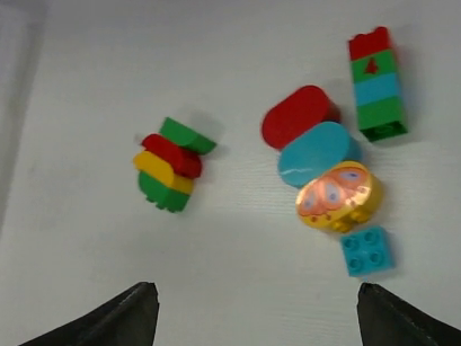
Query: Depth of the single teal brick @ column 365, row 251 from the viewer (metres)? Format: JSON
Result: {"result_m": 0.327}
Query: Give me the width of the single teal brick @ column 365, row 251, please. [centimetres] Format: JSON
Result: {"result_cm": 3.5}
